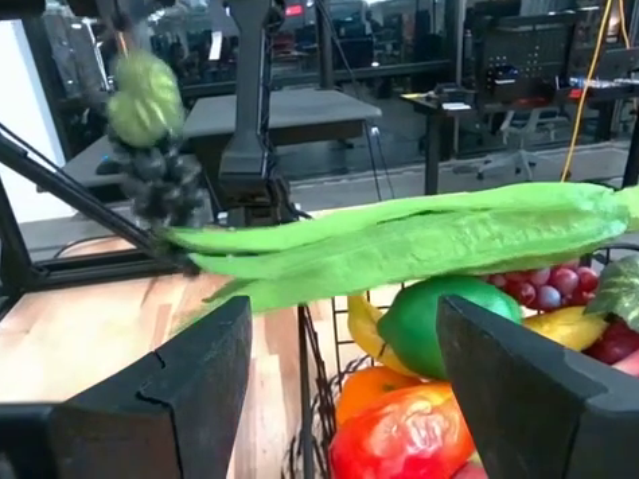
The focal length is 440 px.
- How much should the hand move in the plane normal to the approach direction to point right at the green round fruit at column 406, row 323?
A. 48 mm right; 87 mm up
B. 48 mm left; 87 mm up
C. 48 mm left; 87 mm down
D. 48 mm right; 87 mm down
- D
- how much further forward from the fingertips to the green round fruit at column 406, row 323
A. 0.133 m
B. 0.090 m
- A
